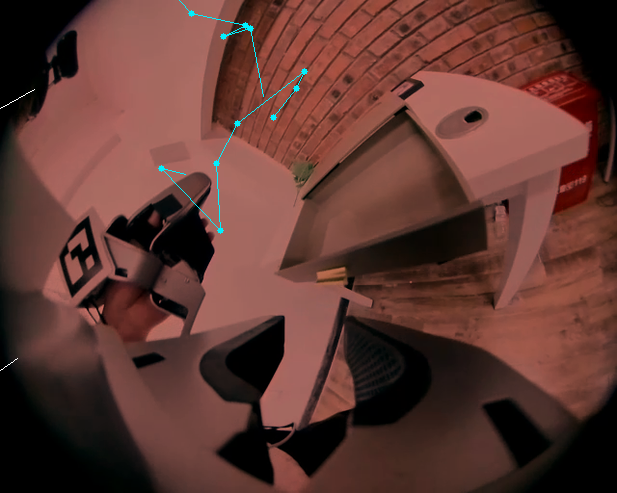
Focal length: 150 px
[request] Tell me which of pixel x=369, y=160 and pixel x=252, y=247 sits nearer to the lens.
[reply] pixel x=369, y=160
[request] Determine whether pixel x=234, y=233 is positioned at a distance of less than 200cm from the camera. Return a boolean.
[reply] true
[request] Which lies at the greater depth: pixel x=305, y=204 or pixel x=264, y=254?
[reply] pixel x=264, y=254
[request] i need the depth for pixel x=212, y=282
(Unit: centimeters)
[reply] 63.4cm
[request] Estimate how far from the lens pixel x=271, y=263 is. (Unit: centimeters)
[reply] 49.8cm
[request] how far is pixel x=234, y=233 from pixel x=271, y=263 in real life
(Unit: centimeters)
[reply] 40.2cm
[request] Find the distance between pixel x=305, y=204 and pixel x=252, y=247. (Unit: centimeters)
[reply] 60.4cm
